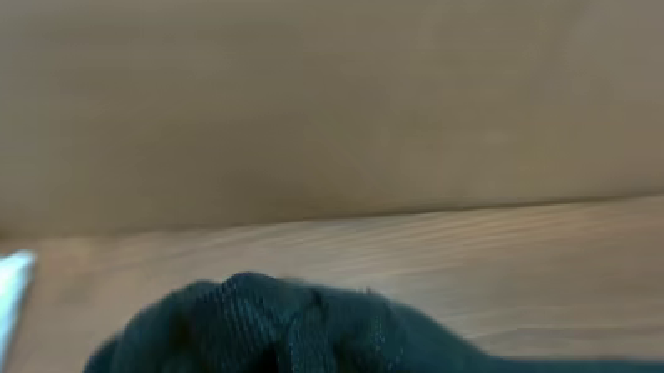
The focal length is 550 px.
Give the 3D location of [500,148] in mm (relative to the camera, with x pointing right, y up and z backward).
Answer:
(180, 42, -593)

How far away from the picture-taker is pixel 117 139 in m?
0.46

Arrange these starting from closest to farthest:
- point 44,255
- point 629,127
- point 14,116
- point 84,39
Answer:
point 84,39 < point 14,116 < point 44,255 < point 629,127

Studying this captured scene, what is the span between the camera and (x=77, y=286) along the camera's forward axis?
558mm

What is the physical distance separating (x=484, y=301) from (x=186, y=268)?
338 mm

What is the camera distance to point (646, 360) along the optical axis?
24.62 inches

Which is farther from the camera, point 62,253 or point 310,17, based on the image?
point 62,253

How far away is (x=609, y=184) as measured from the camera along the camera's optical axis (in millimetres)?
716

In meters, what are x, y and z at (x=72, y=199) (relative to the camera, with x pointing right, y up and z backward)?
(-0.259, -0.013, -0.528)

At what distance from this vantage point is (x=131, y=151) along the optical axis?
1.577ft

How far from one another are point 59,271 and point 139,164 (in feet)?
0.55

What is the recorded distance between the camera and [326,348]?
8.9 cm

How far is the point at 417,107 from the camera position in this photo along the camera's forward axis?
50.6 cm

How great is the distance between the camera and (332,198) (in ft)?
2.02

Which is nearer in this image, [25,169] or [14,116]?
[14,116]

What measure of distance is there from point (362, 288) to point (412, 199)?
0.12 meters

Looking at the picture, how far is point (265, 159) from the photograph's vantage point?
0.53m

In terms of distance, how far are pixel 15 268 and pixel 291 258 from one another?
0.929 ft

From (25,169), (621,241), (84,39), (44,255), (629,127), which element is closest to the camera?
(84,39)

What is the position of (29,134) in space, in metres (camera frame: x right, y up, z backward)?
(-0.253, 0.043, -0.438)

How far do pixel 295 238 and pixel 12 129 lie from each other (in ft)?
1.04

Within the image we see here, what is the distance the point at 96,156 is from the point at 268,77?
0.584 ft
